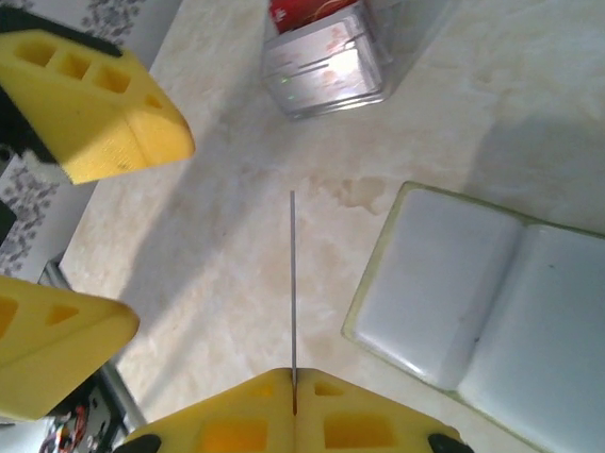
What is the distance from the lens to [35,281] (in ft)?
2.350

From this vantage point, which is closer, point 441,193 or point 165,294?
point 441,193

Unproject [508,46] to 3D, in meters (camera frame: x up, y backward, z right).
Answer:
(0.115, -0.270, 0.131)

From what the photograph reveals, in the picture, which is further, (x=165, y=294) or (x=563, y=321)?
(x=165, y=294)

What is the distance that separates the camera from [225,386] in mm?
340

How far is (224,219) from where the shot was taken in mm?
413

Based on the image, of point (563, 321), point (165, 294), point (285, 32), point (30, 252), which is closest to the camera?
point (563, 321)

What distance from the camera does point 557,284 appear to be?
20.2 cm

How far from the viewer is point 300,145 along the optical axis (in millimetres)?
372

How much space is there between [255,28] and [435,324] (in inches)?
15.99

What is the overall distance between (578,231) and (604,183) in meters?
0.027

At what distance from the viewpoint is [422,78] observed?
12.07 inches

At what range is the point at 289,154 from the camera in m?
0.378

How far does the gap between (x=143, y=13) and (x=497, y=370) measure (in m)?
0.753

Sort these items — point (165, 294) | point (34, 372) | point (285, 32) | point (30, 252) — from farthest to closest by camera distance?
1. point (30, 252)
2. point (165, 294)
3. point (285, 32)
4. point (34, 372)

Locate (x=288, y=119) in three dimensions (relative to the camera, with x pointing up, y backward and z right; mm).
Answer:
(101, -395, -14)

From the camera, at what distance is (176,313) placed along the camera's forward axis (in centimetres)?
41.7

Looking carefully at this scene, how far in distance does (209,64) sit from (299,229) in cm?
31.3

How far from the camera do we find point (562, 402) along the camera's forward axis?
0.611ft

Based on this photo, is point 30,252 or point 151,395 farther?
point 30,252

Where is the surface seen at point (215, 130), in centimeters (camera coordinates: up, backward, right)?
(11.0, -47.7, -9.9)

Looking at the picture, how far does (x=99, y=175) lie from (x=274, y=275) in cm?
20.2

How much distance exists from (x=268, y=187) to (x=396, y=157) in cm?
12.9
